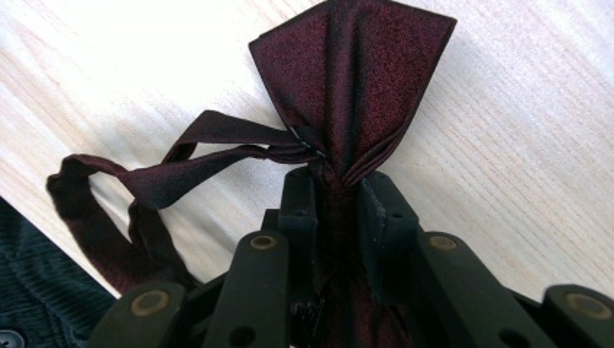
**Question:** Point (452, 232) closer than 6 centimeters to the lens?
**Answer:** No.

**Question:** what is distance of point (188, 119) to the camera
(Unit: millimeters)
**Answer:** 119 millimeters.

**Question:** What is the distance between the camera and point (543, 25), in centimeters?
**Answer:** 9.8 centimeters.

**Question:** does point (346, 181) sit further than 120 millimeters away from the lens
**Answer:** No.

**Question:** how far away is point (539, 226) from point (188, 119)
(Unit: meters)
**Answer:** 0.135 meters.

